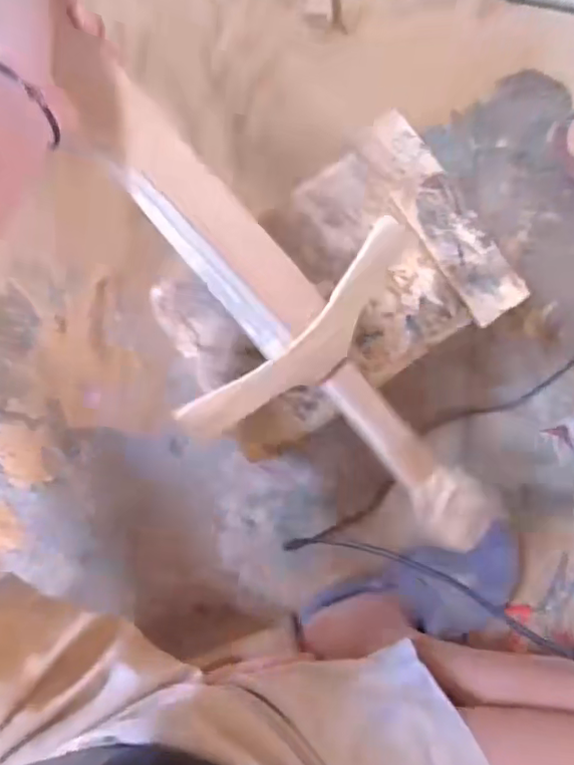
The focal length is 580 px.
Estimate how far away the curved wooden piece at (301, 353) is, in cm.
43.8
